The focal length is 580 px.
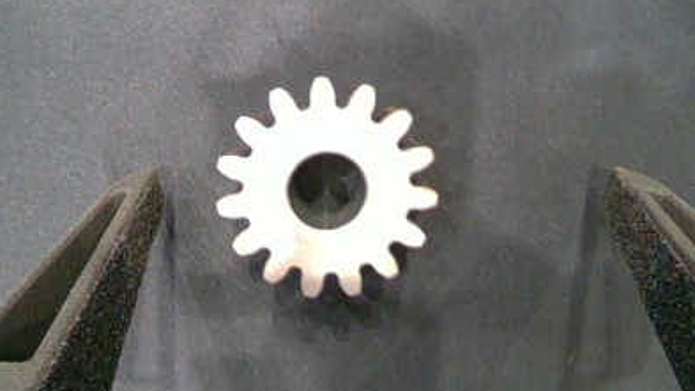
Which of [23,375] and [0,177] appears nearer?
[23,375]

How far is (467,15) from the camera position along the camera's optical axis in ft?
0.43

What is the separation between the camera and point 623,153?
5.36 inches

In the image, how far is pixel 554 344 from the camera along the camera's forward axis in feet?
0.47

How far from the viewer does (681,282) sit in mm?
96

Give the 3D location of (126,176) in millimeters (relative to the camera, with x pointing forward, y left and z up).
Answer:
(133, 52, 5)

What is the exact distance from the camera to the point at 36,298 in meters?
0.09

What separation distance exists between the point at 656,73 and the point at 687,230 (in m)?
0.04

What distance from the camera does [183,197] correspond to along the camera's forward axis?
0.441ft

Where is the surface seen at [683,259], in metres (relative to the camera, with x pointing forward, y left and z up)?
(0.096, -0.056, -0.011)

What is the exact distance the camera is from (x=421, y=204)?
11.3 cm

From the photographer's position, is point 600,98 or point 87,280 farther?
point 600,98

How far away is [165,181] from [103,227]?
0.03 meters

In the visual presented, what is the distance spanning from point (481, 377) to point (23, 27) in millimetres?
137

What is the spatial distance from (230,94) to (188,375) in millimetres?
71

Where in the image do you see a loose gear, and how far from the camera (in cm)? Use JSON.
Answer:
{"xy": [329, 188], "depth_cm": 13.2}

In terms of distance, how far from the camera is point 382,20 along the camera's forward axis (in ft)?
0.43
